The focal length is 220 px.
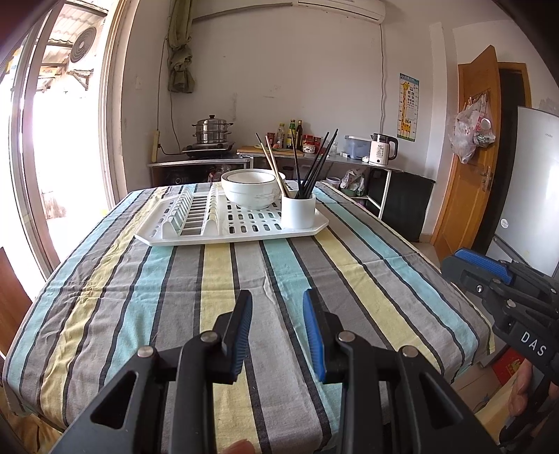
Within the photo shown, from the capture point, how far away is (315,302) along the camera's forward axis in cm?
10.4

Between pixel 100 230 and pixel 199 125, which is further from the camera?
pixel 199 125

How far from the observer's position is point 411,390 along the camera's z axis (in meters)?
0.045

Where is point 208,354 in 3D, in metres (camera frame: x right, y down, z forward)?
(-0.025, 0.042, 0.068)

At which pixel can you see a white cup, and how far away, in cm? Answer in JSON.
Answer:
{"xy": [298, 211], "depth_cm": 39.7}

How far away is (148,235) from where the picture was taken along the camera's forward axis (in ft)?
1.180

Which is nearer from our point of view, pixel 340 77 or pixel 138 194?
pixel 138 194

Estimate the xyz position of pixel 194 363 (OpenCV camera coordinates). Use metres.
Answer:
(-0.028, 0.042, 0.061)

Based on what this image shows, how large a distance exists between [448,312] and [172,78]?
205.9cm

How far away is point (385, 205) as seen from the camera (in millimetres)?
1774

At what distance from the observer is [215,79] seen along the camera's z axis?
4.534 ft

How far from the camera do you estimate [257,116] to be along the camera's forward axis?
1.565 metres

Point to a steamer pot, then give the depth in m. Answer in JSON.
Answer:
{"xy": [211, 131], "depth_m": 1.329}

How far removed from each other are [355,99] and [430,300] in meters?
1.847

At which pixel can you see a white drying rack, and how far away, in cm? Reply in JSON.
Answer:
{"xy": [195, 237], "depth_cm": 36.3}

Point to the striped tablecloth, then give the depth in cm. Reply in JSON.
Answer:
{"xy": [245, 279], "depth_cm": 29.3}

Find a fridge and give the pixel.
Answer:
[527,181]

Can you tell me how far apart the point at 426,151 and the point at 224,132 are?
1930 millimetres

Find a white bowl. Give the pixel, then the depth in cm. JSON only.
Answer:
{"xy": [252, 188], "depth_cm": 44.4}

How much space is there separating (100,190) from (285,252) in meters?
1.349

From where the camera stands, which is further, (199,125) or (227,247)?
(199,125)

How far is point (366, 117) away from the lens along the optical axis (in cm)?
155.4

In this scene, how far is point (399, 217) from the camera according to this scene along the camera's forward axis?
181.2cm
